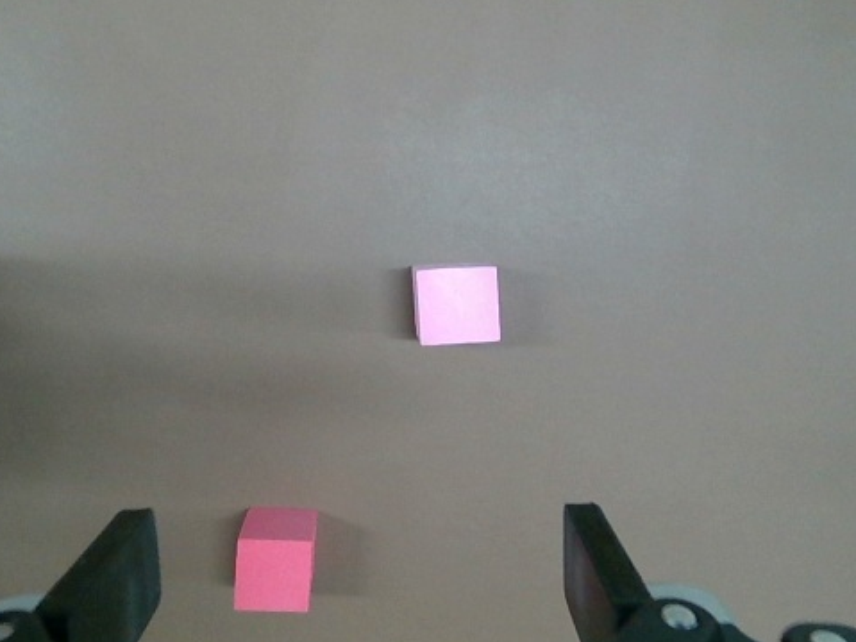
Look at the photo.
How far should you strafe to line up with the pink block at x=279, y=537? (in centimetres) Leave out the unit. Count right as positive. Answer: -8.8
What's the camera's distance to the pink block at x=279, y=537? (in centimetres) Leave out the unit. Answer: 55.0
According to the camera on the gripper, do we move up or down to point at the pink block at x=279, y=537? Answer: down
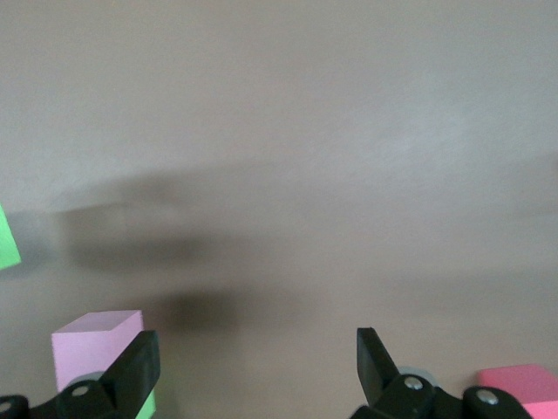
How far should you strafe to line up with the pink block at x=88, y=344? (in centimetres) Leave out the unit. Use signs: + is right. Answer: -16.9
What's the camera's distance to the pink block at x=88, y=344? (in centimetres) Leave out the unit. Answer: 31.5
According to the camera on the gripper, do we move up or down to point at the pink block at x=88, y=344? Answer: down
